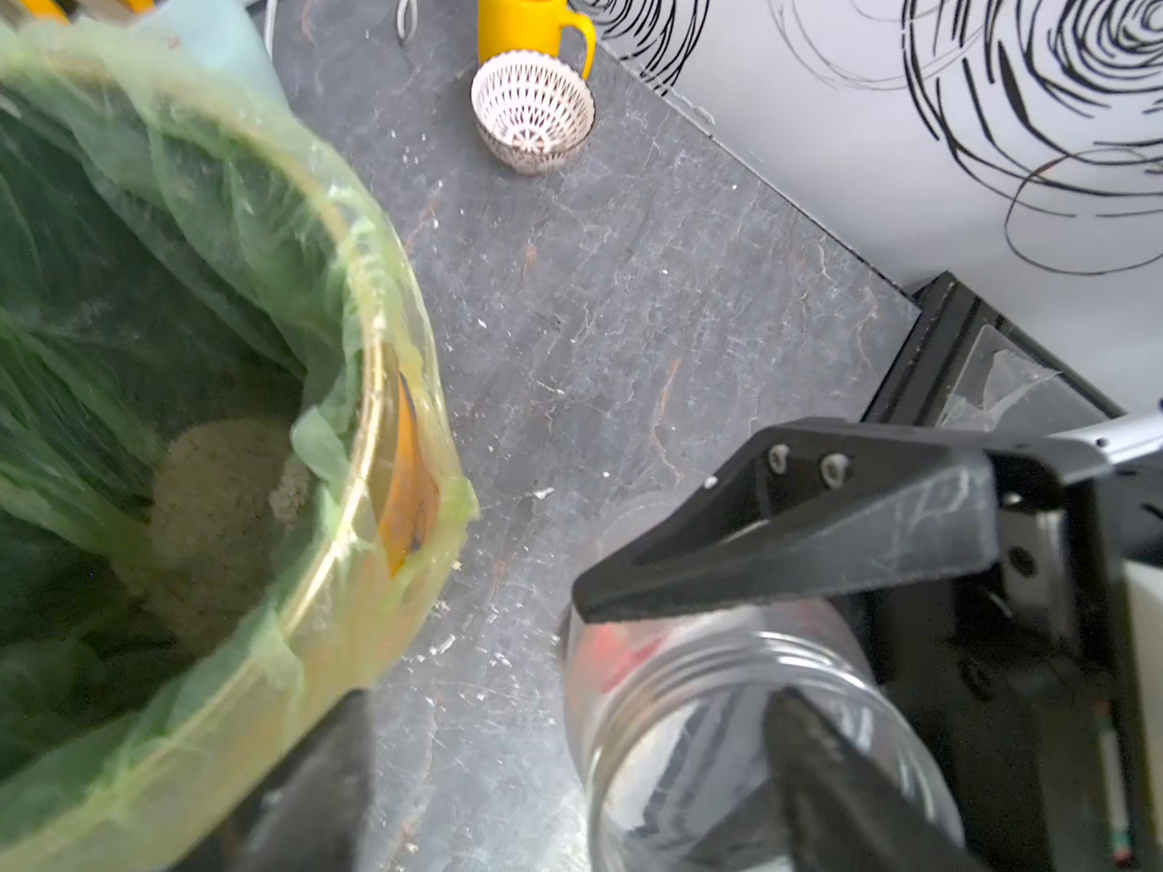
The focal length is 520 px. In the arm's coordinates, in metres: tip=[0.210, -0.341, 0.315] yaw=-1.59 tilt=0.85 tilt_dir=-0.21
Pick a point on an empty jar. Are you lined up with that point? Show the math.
Empty jar: at (700, 715)
Going straight down, the gripper lands at: (483, 646)
Error right in the picture ≈ 0.024 m
Error up in the picture ≈ -0.002 m
Picture right, in the arm's axes = (cos(yaw), sin(yaw)) = (cos(-1.59), sin(-1.59)) = (-0.019, -1.000)
Picture up, in the arm's axes = (-sin(yaw), cos(yaw)) = (1.000, -0.019)
Move = error right × picture right + error up × picture up = 0.024 × (-0.019, -1.000) + (-0.002) × (1.000, -0.019) = (-0.002, -0.024) m
New position = tip + move = (0.210, -0.341) + (-0.002, -0.024) = (0.208, -0.365) m
Distance to move = √((-0.002)² + (-0.024)²) = 0.024 m
Lined up (within 0.02 m)? 0.024 ≥ 0.02, so no
